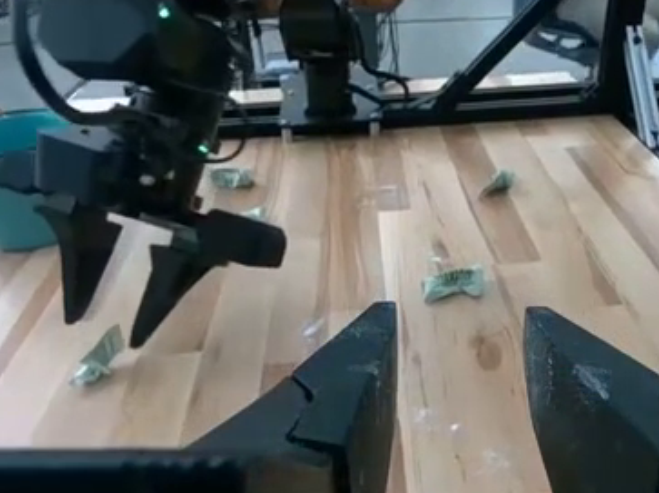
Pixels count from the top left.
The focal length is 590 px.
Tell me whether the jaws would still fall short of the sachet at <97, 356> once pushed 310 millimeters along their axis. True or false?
False
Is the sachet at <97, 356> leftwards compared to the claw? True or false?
True
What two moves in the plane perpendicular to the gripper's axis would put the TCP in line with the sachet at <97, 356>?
Left: 223 millimeters, down: 154 millimeters
